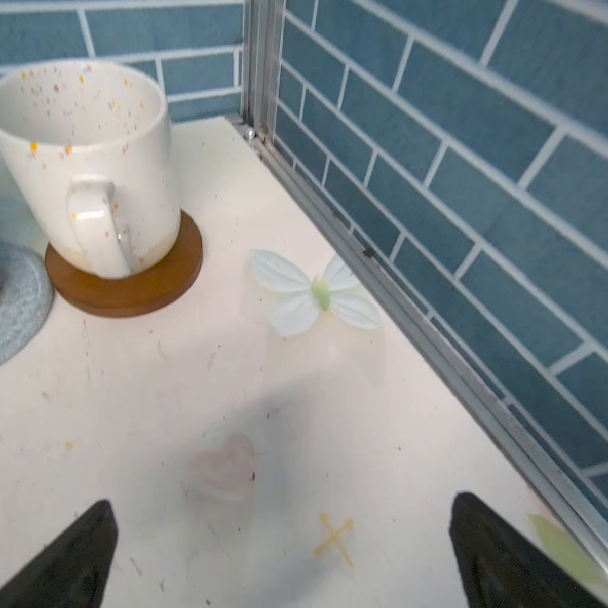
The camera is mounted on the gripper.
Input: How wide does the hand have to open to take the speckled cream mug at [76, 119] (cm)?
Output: Approximately 8.5cm.
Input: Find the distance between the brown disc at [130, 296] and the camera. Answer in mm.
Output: Approximately 233mm.
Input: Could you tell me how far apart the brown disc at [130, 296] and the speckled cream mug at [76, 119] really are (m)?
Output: Approximately 0.112m.
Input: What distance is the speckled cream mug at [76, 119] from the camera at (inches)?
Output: Approximately 8.7in.
